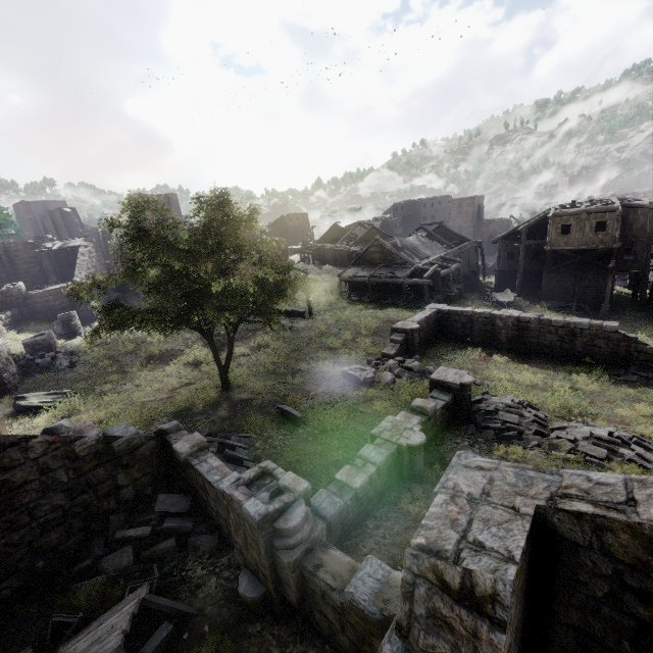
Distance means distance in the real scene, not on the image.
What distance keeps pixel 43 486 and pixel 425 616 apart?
9.13 m

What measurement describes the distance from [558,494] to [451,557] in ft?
3.72

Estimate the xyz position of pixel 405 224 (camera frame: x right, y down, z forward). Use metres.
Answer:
(19.19, -24.64, 79.25)

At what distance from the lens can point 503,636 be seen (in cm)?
215

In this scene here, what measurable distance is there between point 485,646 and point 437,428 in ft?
37.0

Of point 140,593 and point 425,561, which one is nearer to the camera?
point 425,561

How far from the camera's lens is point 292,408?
14.1m

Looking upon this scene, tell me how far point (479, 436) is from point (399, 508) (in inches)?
204

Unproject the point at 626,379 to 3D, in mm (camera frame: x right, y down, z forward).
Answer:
(15760, 2756, 17125)

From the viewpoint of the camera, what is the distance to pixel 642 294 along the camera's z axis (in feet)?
94.0

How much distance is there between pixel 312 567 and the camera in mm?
5965

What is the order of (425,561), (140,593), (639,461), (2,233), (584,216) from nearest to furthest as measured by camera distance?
(425,561)
(140,593)
(639,461)
(584,216)
(2,233)

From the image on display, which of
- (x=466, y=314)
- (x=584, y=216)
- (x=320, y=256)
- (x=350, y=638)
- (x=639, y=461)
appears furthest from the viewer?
(x=320, y=256)

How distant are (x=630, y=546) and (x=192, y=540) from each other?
954 cm

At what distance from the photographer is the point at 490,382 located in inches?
671

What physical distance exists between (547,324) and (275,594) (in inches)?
799

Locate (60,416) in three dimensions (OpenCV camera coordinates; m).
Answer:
(-12.09, 4.11, 14.85)

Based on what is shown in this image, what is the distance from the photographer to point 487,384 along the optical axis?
52.5 ft

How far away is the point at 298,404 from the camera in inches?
599

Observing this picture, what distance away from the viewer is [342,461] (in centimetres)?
1170

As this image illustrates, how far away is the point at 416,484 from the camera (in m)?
10.5

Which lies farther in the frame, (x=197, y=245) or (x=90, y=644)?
(x=197, y=245)
